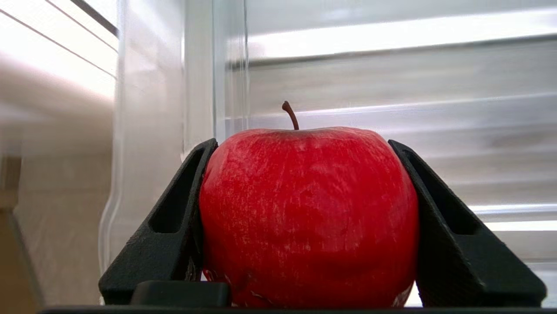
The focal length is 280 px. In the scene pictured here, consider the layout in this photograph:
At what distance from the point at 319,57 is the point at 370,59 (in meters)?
0.060

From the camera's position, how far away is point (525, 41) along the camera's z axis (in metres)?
0.316

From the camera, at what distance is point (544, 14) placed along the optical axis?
287 millimetres

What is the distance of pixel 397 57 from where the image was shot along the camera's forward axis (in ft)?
1.072

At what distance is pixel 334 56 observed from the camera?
33.7 cm

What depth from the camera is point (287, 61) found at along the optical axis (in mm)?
344

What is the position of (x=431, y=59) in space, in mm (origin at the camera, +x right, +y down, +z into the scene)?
(176, -112, 324)

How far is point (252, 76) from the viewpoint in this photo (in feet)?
1.129

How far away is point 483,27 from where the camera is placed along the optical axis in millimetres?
298

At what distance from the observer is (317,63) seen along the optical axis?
13.31 inches

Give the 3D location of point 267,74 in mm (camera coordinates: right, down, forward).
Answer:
(-15, -100, 344)

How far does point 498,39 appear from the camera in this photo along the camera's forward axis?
31.8 cm

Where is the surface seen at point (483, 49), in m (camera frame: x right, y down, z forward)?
(0.235, -0.124, 0.321)
